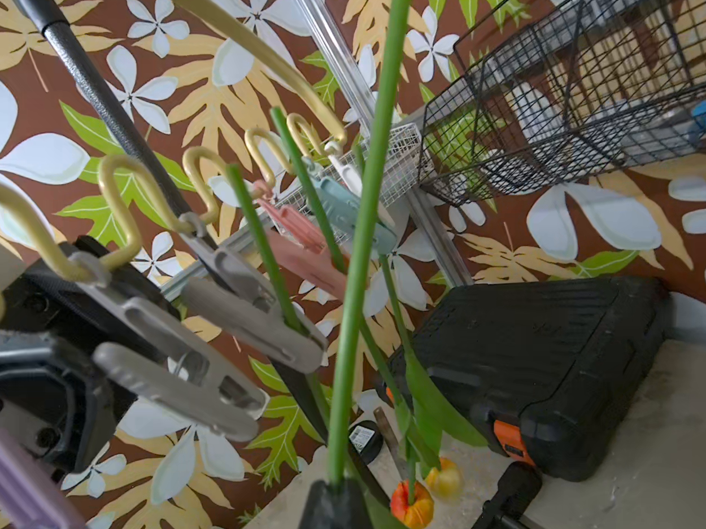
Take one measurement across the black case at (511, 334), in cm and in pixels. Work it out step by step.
True size ≈ 34.4 cm
Opposite edges: (440, 302), (634, 391)
Apparent size = √((634 − 440)² + (391 − 302)²) = 213 px
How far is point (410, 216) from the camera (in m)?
0.84
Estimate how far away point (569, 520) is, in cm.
38.9
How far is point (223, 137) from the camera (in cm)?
69.2
